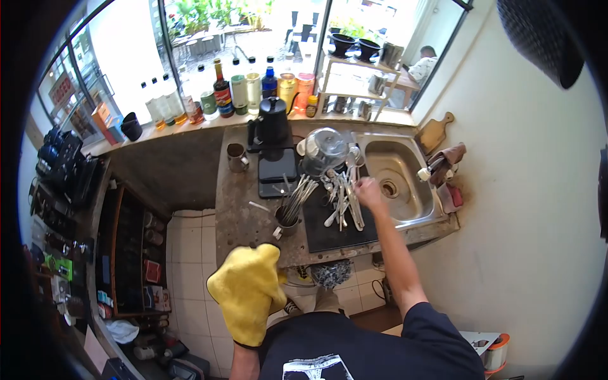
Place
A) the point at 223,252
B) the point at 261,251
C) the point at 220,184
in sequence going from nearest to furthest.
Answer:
the point at 261,251, the point at 223,252, the point at 220,184

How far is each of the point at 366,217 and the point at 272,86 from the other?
635 mm

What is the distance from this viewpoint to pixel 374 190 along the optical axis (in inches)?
19.73

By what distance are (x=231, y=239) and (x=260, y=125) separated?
1.420ft

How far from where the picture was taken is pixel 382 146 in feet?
2.993

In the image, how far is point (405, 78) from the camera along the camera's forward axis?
1560 mm

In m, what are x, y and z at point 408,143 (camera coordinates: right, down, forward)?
(0.488, -0.261, 0.924)

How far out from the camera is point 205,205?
134.6 centimetres

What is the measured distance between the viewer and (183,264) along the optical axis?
117.8 cm

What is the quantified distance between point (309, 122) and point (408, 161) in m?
0.545

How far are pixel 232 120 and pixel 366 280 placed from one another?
1.364m

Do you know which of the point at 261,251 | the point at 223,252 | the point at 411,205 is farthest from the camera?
the point at 411,205

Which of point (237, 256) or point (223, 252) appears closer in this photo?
point (237, 256)

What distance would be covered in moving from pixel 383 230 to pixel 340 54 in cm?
63.9

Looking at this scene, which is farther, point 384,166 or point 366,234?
point 384,166

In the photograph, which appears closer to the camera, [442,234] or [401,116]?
[442,234]

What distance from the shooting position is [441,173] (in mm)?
689

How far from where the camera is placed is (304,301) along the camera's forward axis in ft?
4.009

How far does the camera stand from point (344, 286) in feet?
4.379

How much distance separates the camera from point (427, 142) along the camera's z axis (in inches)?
33.43

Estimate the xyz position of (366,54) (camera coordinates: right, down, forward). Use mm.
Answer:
(194, -538, 598)

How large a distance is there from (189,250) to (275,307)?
122.0cm

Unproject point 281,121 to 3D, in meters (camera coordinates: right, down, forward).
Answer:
(-0.132, -0.273, 0.709)
